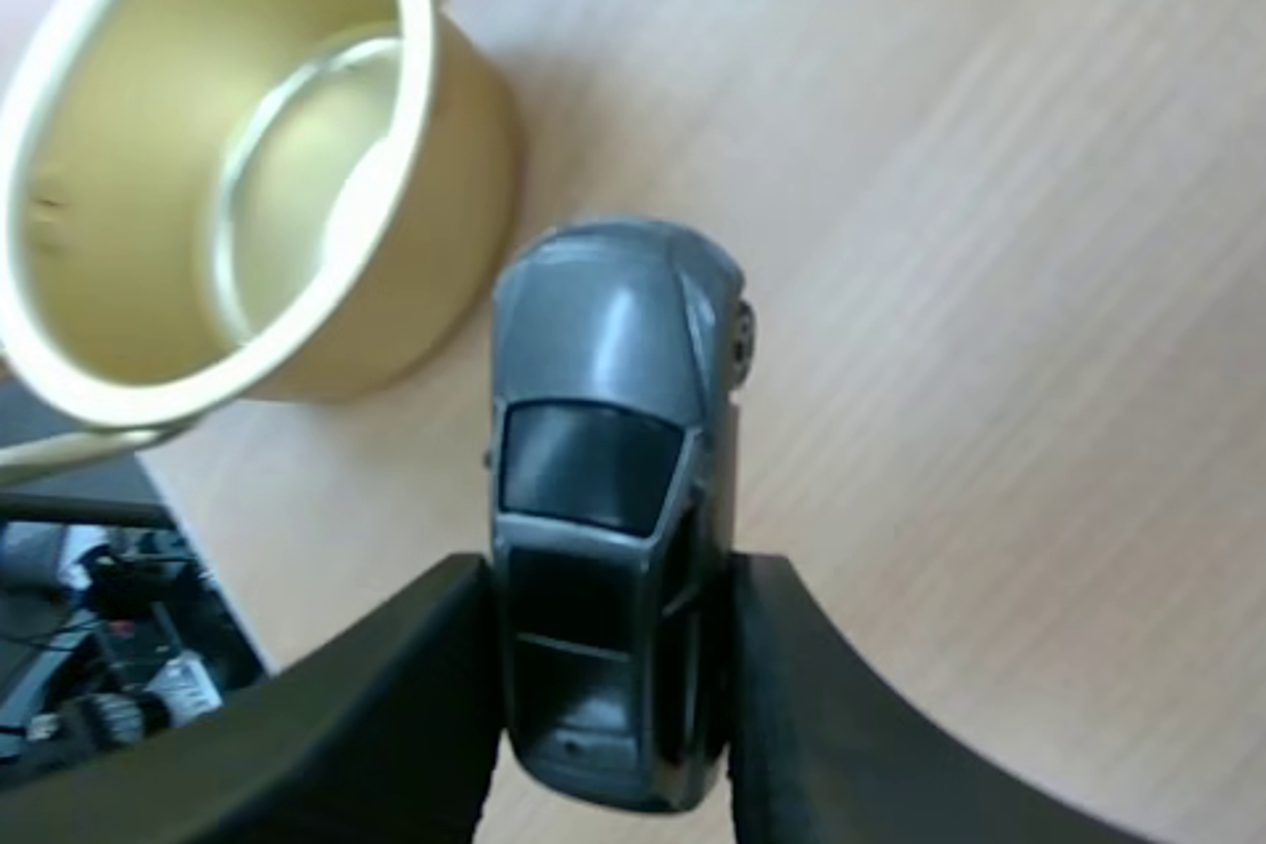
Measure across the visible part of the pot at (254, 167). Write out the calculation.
Physical span ≈ 15.7 cm
Edges: (38, 34), (434, 345)
Span in the image = √((434 - 38)² + (345 - 34)²) = 504 px
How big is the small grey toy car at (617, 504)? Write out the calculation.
Physical span ≈ 6.4 cm
Edges: (607, 801), (627, 219)
Span in the image = √((627 - 607)² + (801 - 219)²) = 582 px
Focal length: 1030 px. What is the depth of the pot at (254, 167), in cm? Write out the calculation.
Distance from the camera = focal length × physical span / span in the image = 1030 × 15.7 / 504 = 32.1 cm
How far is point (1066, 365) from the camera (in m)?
0.238
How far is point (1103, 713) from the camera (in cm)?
21.8
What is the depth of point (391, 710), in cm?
8.4
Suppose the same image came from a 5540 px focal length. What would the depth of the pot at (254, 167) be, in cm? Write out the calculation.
Distance from the camera = focal length × physical span / span in the image = 5540 × 15.7 / 504 = 172.6 cm
